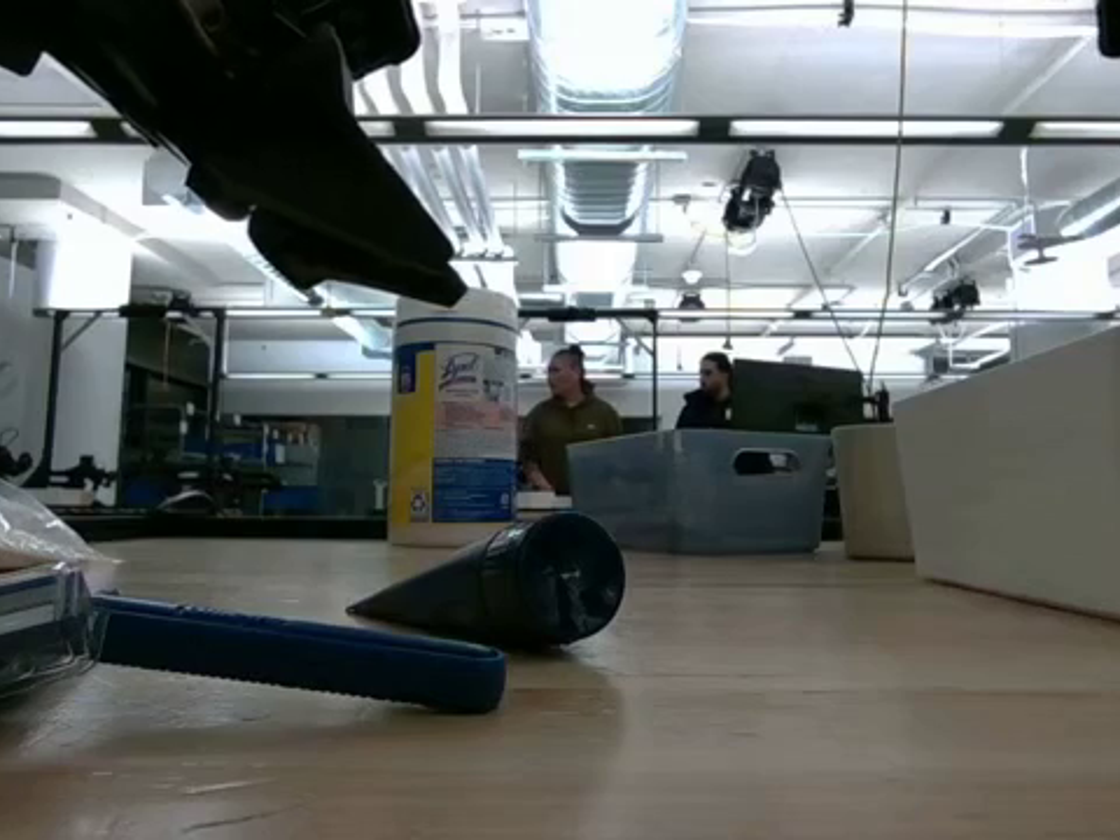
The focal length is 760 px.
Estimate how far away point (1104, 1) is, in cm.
40.8
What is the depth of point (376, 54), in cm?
31.6
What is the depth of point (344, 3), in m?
0.285
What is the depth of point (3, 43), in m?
0.302
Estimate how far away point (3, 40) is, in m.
0.301
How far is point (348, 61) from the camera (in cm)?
31.2
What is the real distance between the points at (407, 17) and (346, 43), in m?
0.027
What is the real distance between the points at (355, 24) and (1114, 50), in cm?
41.5
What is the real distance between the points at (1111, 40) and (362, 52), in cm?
40.8
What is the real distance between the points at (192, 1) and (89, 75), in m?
0.088
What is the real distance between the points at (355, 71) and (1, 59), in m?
0.138
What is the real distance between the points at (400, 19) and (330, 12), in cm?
3.2
